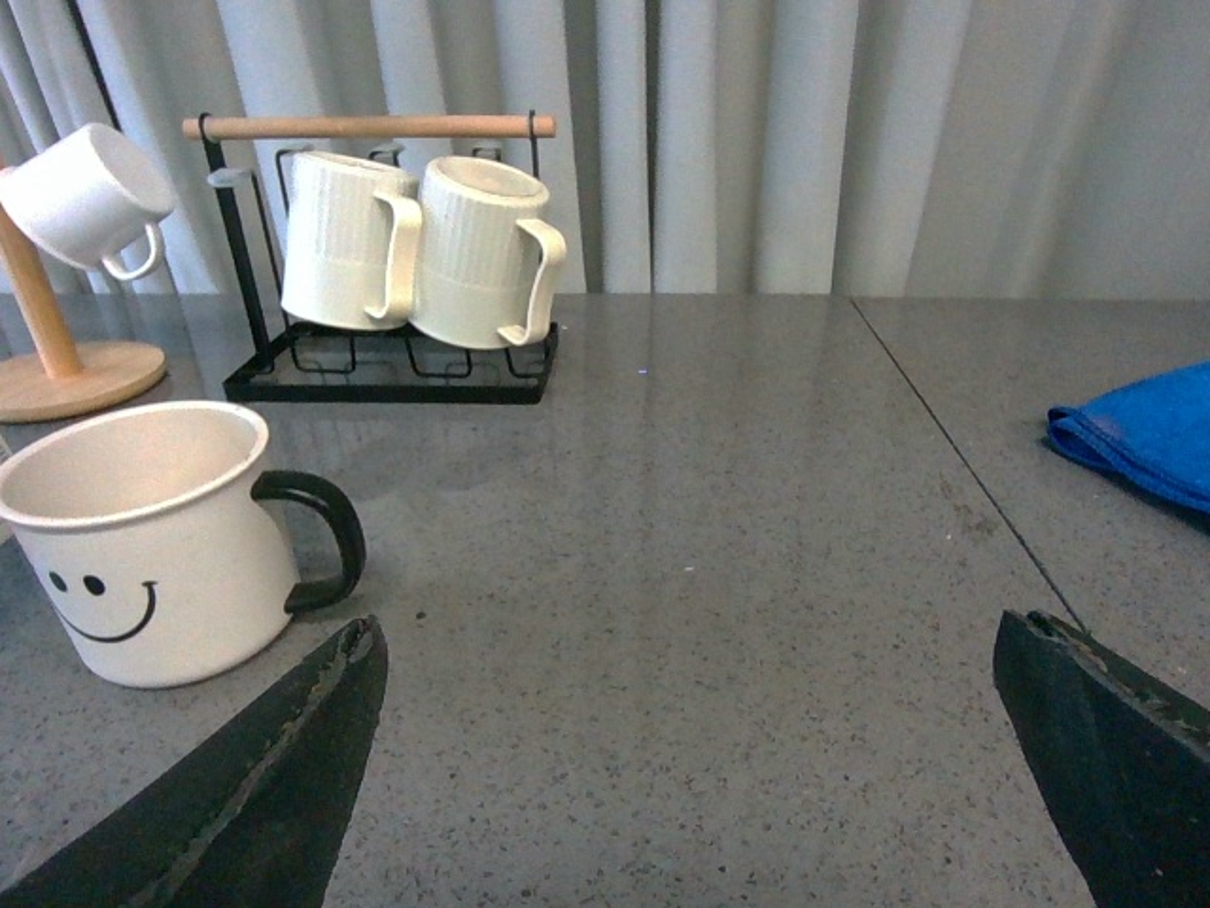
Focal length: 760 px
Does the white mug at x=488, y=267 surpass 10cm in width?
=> No.
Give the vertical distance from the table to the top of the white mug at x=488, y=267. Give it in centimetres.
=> 15
